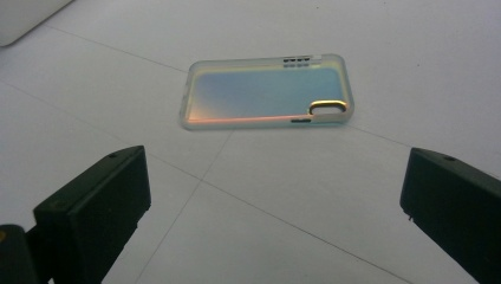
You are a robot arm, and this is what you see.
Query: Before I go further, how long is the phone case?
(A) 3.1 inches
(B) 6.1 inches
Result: (B) 6.1 inches
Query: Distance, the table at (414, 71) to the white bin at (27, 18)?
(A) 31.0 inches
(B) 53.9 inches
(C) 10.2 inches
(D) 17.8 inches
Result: (D) 17.8 inches
